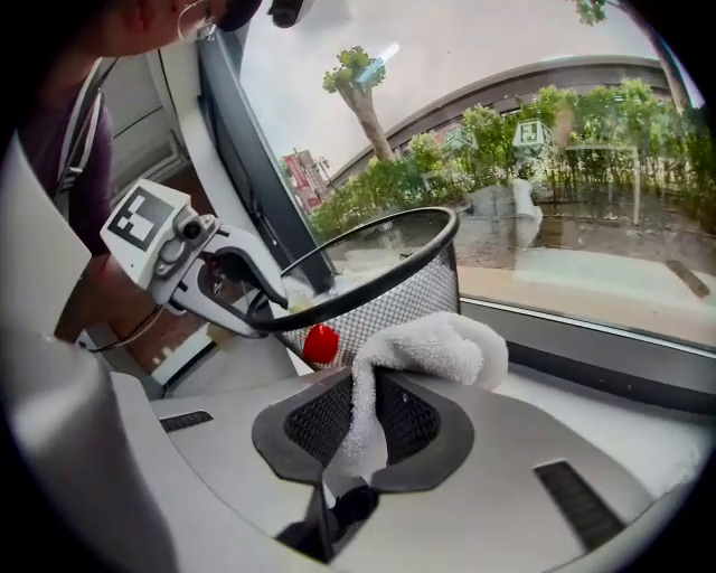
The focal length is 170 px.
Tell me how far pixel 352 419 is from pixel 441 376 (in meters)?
0.061

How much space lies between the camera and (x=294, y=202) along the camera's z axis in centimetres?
63.8

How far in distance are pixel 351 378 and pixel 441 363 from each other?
0.051m

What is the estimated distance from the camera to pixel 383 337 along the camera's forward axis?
3.80 inches

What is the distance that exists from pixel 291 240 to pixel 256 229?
0.745 m

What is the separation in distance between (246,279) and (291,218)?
1.910ft

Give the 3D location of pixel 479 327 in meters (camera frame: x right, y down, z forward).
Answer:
(0.069, 0.025, 0.087)

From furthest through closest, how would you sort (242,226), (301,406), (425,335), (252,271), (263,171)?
(242,226)
(263,171)
(252,271)
(425,335)
(301,406)

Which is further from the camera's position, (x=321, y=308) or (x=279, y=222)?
(x=279, y=222)

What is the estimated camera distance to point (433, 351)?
0.081 metres

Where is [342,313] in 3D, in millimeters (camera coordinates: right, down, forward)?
(-14, 20, 112)

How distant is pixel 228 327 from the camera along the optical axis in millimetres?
129

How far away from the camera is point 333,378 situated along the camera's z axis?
0.085 meters

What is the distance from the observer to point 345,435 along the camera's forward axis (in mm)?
85

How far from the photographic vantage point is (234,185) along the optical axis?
104.2 cm

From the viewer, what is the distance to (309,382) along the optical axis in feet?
0.257

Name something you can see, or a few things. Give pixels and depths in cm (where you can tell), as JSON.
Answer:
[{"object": "trash bin", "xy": [414, 297]}, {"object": "white cloth", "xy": [431, 348], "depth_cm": 8.2}]

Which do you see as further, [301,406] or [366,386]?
[366,386]
